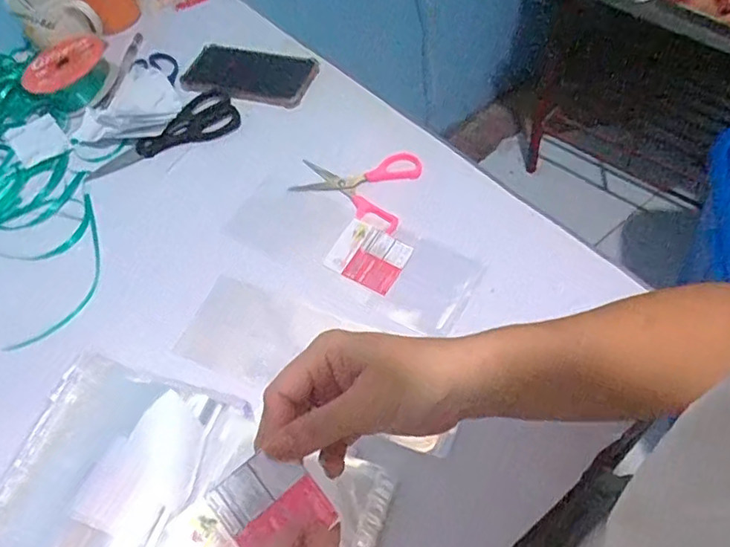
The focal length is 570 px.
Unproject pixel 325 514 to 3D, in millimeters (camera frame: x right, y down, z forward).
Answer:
(-20, 125, 296)

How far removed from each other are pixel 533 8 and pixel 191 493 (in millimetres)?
1153

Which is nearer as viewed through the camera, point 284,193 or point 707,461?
point 707,461

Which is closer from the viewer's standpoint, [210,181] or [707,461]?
[707,461]

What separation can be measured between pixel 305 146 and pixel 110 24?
1.301 ft

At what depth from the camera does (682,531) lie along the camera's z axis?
0.246 meters

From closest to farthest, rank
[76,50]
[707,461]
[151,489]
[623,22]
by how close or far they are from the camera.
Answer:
1. [707,461]
2. [151,489]
3. [76,50]
4. [623,22]

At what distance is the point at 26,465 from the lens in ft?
1.535

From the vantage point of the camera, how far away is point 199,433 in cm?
44.2

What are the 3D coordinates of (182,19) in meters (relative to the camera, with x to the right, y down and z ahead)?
(-0.260, -0.362, 0.814)

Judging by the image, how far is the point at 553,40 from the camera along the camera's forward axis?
48.45 inches

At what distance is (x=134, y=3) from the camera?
2.756 ft

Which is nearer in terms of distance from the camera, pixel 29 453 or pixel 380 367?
pixel 380 367

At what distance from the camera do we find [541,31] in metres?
1.246

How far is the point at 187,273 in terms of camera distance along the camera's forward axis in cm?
58.9

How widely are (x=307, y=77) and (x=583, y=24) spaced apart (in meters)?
0.703

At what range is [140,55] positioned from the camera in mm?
792

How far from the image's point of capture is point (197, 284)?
579mm

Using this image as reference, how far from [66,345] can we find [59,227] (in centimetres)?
16.0

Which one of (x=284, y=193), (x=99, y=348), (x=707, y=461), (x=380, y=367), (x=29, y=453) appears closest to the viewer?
(x=707, y=461)

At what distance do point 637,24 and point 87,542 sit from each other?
1.132 meters

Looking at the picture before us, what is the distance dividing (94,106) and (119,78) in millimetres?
56

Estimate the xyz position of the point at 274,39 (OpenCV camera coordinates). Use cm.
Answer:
(-12.1, -31.4, 76.7)
